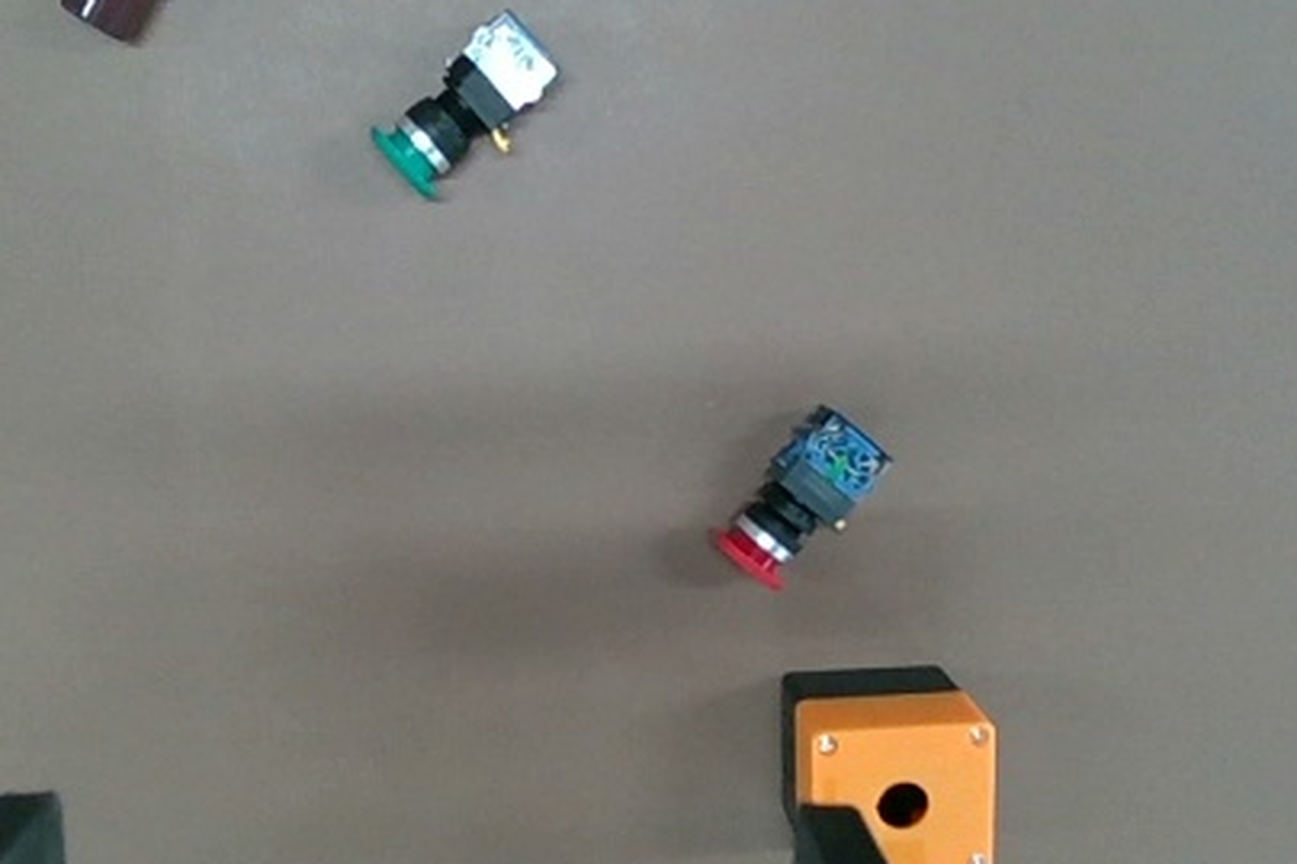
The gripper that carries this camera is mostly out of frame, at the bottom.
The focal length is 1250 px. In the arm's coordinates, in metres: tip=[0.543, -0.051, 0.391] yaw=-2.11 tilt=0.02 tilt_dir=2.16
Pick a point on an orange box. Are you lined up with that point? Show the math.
Orange box: at (897, 775)
Going straight down, the gripper lands at: (495, 395)
Gap right in the picture: about 0.166 m
Gap up in the picture: about -0.155 m
Picture right, in the arm's axes = (cos(yaw), sin(yaw)) = (cos(-2.11), sin(-2.11)) = (-0.513, -0.858)
Picture up, in the arm's axes = (-sin(yaw), cos(yaw)) = (0.858, -0.513)
Move = gap right * picture right + gap up * picture up = 0.166 * (-0.513, -0.858) + (-0.155) * (0.858, -0.513) = (-0.218, -0.063) m
Target = tip + move = (0.543, -0.051) + (-0.218, -0.063) = (0.325, -0.114) m
Distance to move = sqrt((-0.218)^2 + (-0.063)^2) = 0.227 m
Lined up (within 0.02 m)? 0.227 >= 0.02, so no
